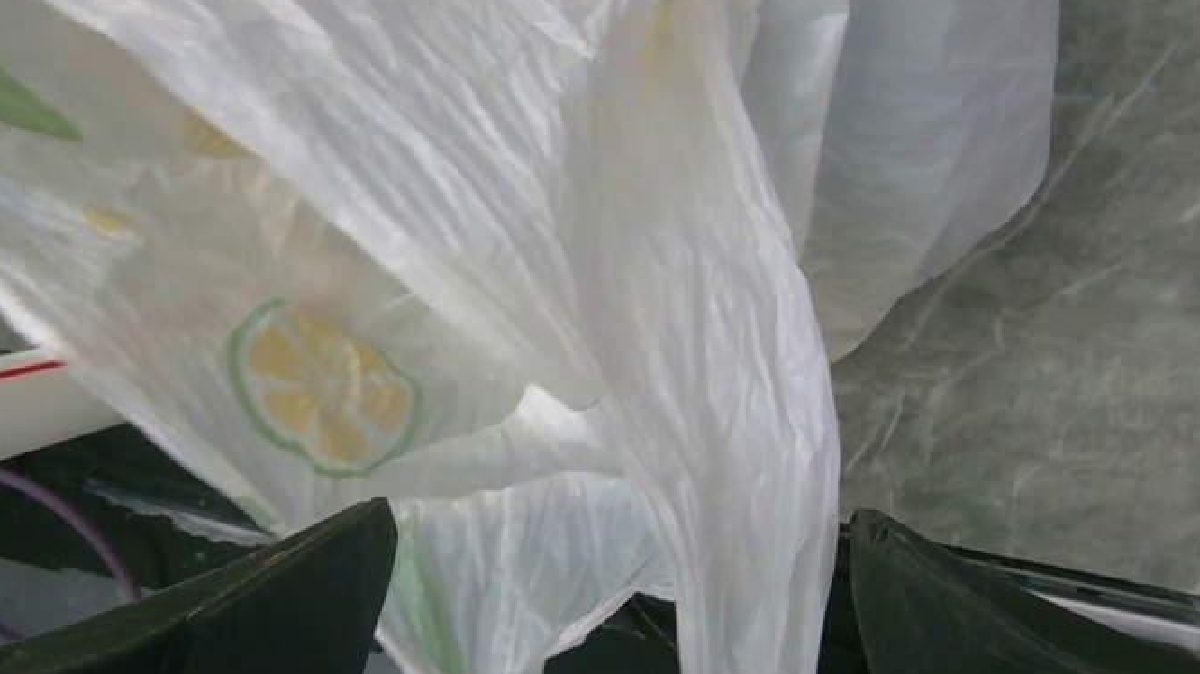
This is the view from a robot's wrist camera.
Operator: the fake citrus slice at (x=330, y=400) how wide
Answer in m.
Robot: 0.061 meters
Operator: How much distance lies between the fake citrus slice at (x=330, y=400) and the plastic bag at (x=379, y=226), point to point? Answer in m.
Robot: 0.147 meters
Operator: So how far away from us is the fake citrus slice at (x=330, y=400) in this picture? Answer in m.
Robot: 0.249 meters
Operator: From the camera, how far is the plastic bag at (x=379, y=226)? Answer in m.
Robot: 0.117 meters
